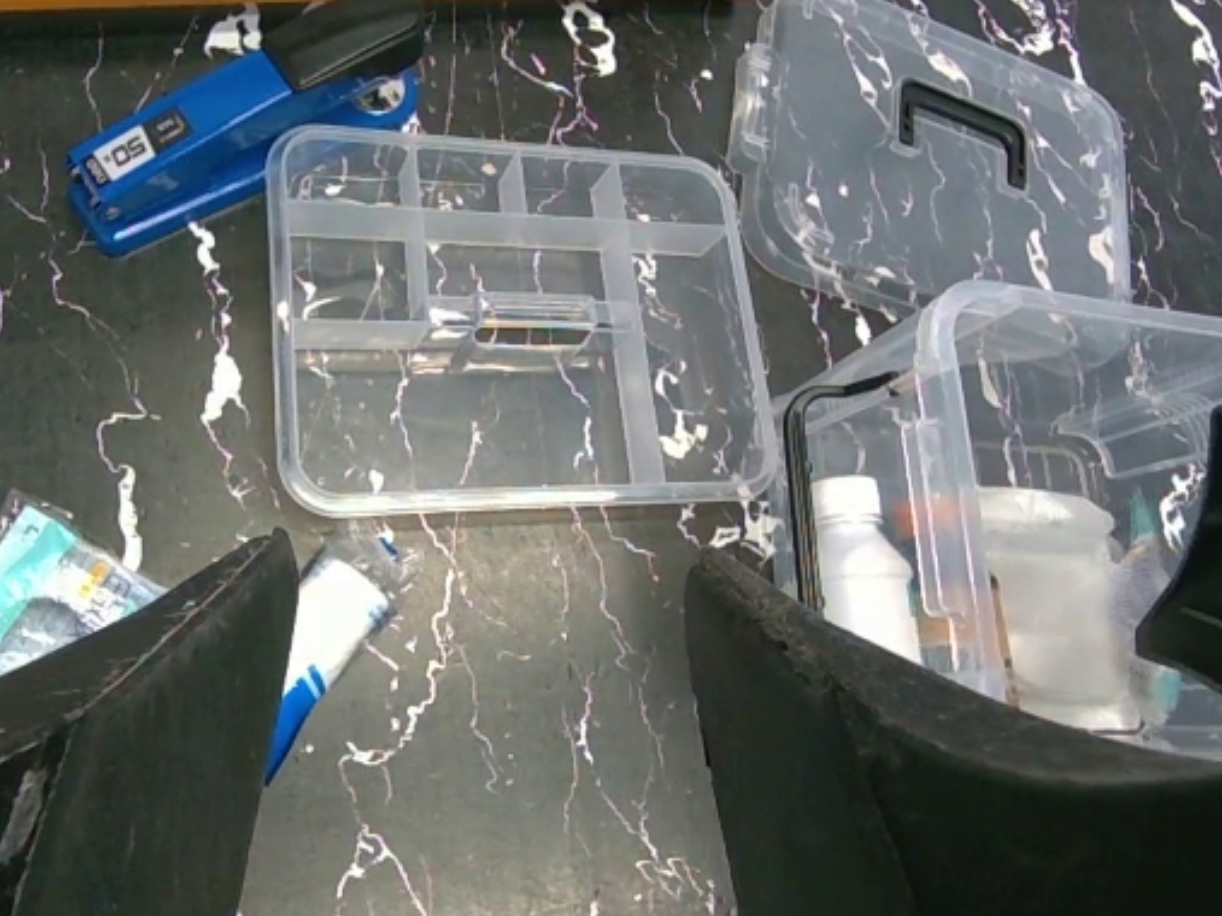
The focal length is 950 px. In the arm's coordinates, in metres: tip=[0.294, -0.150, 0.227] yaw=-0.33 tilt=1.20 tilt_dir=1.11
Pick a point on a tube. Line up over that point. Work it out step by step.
Tube: at (321, 625)
Where the gripper would land: (322, 664)
Offset right in the picture ≈ 0.000 m
Offset up in the picture ≈ 0.014 m
Picture right, in the arm's axes = (cos(yaw), sin(yaw)) = (cos(-0.33), sin(-0.33)) = (0.946, -0.324)
Picture up, in the arm's axes = (-sin(yaw), cos(yaw)) = (0.324, 0.946)
Move = offset right × picture right + offset up × picture up = 0.000 × (0.946, -0.324) + 0.014 × (0.324, 0.946) = (0.005, 0.013) m
New position = tip + move = (0.294, -0.150) + (0.005, 0.013) = (0.299, -0.137) m
Distance to move = √(0.005² + 0.013²) = 0.014 m
Lined up to begin with (within 0.02 m)? 0.014 < 0.02, so yes
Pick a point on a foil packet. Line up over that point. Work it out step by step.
Foil packet: at (20, 601)
Where the gripper would land: (322, 664)
Offset right in the picture ≈ -0.097 m
Offset up in the picture ≈ 0.018 m
Picture right, in the arm's axes = (cos(yaw), sin(yaw)) = (cos(-0.33), sin(-0.33)) = (0.946, -0.324)
Picture up, in the arm's axes = (-sin(yaw), cos(yaw)) = (0.324, 0.946)
Move = offset right × picture right + offset up × picture up = -0.097 × (0.946, -0.324) + 0.018 × (0.324, 0.946) = (-0.086, 0.048) m
New position = tip + move = (0.294, -0.150) + (-0.086, 0.048) = (0.208, -0.102) m
Distance to move = √((-0.086)² + 0.048²) = 0.098 m
Lined up to begin with (within 0.02 m)? 0.098 ≥ 0.02, so no
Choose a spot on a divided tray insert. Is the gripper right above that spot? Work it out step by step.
Divided tray insert: at (502, 324)
Where the gripper would land: (322, 664)
Offset right in the picture ≈ 0.063 m
Offset up in the picture ≈ 0.135 m
Picture right, in the arm's axes = (cos(yaw), sin(yaw)) = (cos(-0.33), sin(-0.33)) = (0.946, -0.324)
Picture up, in the arm's axes = (-sin(yaw), cos(yaw)) = (0.324, 0.946)
Move = offset right × picture right + offset up × picture up = 0.063 × (0.946, -0.324) + 0.135 × (0.324, 0.946) = (0.103, 0.107) m
New position = tip + move = (0.294, -0.150) + (0.103, 0.107) = (0.397, -0.043) m
Distance to move = √(0.103² + 0.107²) = 0.149 m
Lined up (within 0.02 m)? 0.149 ≥ 0.02, so no
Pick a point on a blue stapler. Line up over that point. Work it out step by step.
Blue stapler: at (235, 107)
Where the gripper would land: (322, 664)
Offset right in the picture ≈ -0.047 m
Offset up in the picture ≈ 0.195 m
Picture right, in the arm's axes = (cos(yaw), sin(yaw)) = (cos(-0.33), sin(-0.33)) = (0.946, -0.324)
Picture up, in the arm's axes = (-sin(yaw), cos(yaw)) = (0.324, 0.946)
Move = offset right × picture right + offset up × picture up = -0.047 × (0.946, -0.324) + 0.195 × (0.324, 0.946) = (0.019, 0.200) m
New position = tip + move = (0.294, -0.150) + (0.019, 0.200) = (0.313, 0.050) m
Distance to move = √(0.019² + 0.200²) = 0.201 m
Lined up to begin with (within 0.02 m)? 0.201 ≥ 0.02, so no
